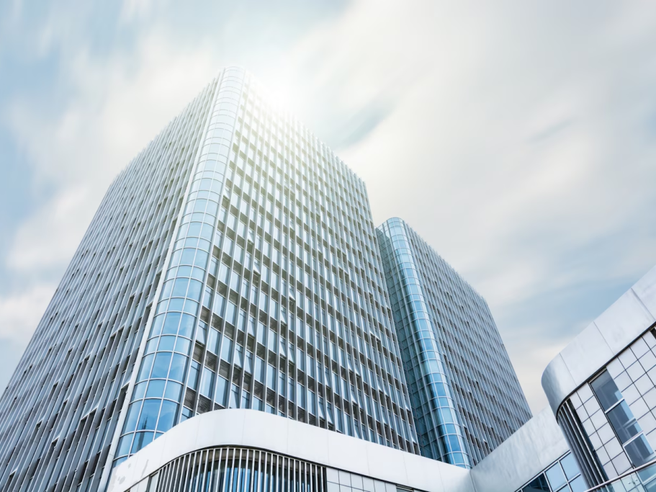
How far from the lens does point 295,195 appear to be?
69521mm

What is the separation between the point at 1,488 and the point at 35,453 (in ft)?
18.3

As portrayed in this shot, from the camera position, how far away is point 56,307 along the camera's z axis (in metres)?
69.8

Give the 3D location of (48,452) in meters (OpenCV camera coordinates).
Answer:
(-23.36, 17.29, 42.26)

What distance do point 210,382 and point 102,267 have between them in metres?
33.7

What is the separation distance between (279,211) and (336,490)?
1586 inches

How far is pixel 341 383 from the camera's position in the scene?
51.9m

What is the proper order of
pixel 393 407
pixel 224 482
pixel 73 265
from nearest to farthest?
pixel 224 482
pixel 393 407
pixel 73 265

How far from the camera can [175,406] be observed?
112ft

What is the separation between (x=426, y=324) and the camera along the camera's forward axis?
79106 millimetres

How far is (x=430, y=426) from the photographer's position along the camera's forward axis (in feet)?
218

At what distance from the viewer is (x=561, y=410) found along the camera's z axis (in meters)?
28.2

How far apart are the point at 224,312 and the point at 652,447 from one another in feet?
106

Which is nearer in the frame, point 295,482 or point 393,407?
point 295,482

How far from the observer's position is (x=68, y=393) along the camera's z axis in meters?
47.1

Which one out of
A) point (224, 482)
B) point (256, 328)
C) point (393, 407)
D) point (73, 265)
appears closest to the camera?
point (224, 482)

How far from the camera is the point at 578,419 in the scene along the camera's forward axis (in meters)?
26.8

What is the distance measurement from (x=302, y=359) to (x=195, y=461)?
2479cm

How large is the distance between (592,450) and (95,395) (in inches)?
1433

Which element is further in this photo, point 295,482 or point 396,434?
point 396,434

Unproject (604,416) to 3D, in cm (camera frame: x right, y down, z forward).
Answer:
(1418, 876, 2516)

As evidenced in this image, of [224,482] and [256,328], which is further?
[256,328]

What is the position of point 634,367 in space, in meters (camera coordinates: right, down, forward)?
(15.14, 6.02, 24.23)
